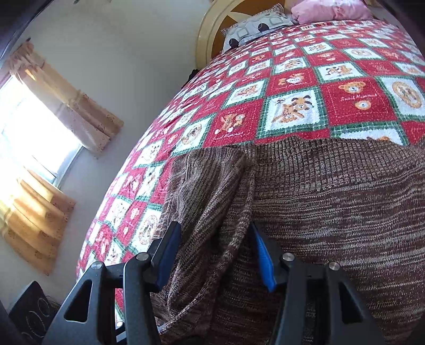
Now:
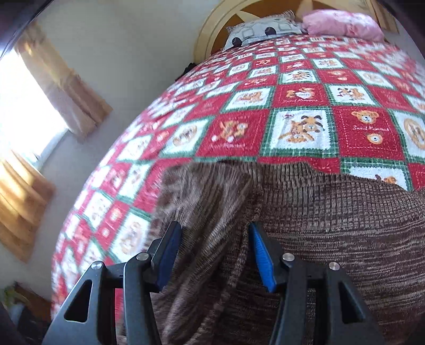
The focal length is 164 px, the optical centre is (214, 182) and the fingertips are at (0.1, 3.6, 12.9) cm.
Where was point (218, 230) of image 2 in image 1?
[215, 197]
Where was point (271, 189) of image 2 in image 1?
[265, 163]
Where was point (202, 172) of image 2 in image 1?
[203, 156]
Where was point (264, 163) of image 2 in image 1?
[260, 143]
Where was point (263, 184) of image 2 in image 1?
[259, 160]
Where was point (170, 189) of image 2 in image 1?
[177, 175]
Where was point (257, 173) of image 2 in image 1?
[252, 151]
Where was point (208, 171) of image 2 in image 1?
[208, 154]
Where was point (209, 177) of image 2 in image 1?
[208, 158]
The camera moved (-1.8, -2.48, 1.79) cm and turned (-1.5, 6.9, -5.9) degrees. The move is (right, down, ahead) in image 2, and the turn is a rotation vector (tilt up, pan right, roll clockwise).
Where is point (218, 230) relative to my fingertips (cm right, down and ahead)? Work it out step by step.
In image 1: (215, 197)
Lens distortion: small
With the camera's turn undone = (215, 197) rotated by (1.5, -6.9, 5.9) degrees = (194, 192)
Disparity in y = 192 - 230 = -38 px
Pixels from centre = 192 - 182 = 10 px
Depth = (focal length × move down - pixels from centre × move ahead) / disparity = (164 × (-2.48) - 10 × 1.79) / (-38) = (-406.72 - 17.9) / (-38) = -424.62 / (-38) = 11.2 cm
Right of the camera = (x - centre x) × depth / focal length = (218 - 214) × 11.2 / 164 = 0.3 cm
Down from the camera = (y - centre y) × depth / focal length = (230 - 182) × 11.2 / 164 = 3.3 cm
From the fingertips = (right, down, depth) - fingertips = (0.3, 3.3, 11.2) - (0.1, 3.6, 12.9) = (0.2, -0.3, -1.7) cm
Is that point where the fingertips would close? yes
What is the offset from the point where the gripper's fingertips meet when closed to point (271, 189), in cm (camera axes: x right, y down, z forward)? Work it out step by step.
In image 1: (265, 163)
Lens distortion: small
With the camera's turn undone = (265, 163) rotated by (1.5, -6.9, 5.9) degrees = (246, 163)
Disparity in y = 163 - 189 = -26 px
Pixels from centre = 163 - 182 = -19 px
Depth = (focal length × move down - pixels from centre × move ahead) / disparity = (164 × (-2.48) - (-19) × 1.79) / (-26) = (-406.72 - (-34.01)) / (-26) = -372.71 / (-26) = 14.3 cm
Right of the camera ≈ 5.2 cm
Down from the camera ≈ 0.6 cm
From the fingertips = (right, down, depth) - fingertips = (5.2, 0.6, 14.3) - (0.1, 3.6, 12.9) = (5.1, -3.0, 1.4) cm
Is that point where the fingertips would close? no
